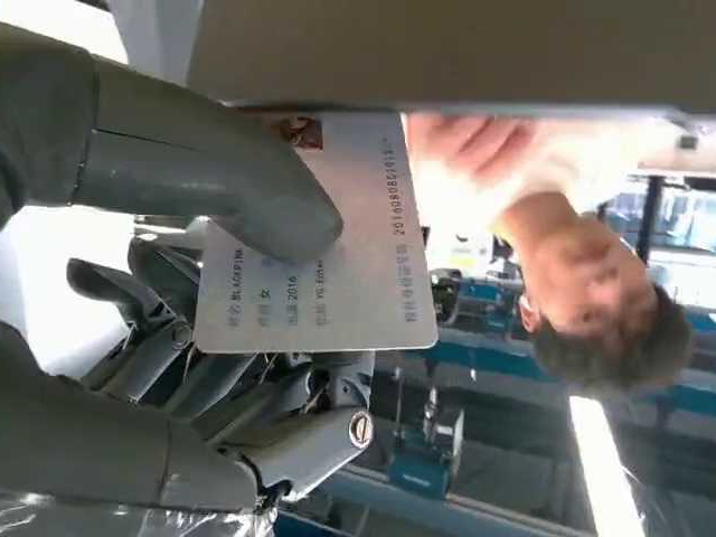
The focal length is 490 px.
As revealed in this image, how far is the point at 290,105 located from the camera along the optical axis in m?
0.142

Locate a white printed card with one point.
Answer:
(365,280)

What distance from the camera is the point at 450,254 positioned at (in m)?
1.532

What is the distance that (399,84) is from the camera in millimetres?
132

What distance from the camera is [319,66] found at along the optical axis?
138 millimetres

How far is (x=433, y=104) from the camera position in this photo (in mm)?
130

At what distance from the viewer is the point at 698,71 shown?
11.1 cm

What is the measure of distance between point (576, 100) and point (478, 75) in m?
0.024

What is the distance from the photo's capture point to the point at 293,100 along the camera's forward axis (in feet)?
0.461

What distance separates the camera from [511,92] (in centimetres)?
12.4

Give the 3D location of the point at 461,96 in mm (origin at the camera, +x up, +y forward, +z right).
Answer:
(45, 128, 27)

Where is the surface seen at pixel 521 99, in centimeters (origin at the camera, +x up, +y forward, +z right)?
(4.2, 12.3, 4.1)
